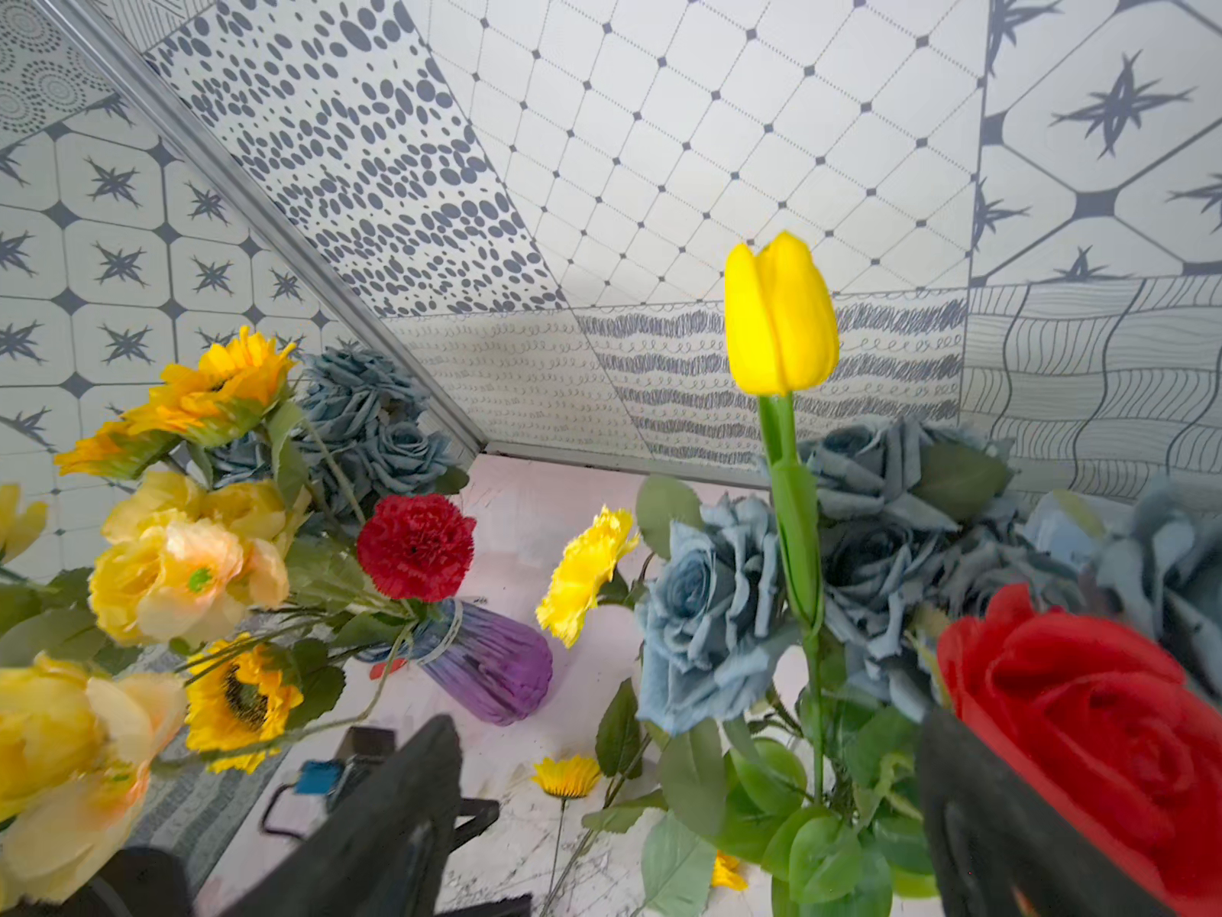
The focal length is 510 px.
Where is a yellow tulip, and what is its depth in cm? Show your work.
Location: (779, 318)
Endpoints: (725, 323), (833, 307)
Span in pixels = √((833 - 725)² + (323 - 307)²) = 109 px
Actual span ≈ 3.2 cm
Depth = focal length × actual span / span in pixels = 510 × 3.2 / 109 = 15.0 cm
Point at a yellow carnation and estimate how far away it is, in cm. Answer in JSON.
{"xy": [583, 572], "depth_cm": 26.4}
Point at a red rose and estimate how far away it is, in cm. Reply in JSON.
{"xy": [1088, 739], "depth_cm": 11.4}
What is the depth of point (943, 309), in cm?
43.2
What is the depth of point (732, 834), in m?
0.284
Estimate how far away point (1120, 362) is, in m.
0.411
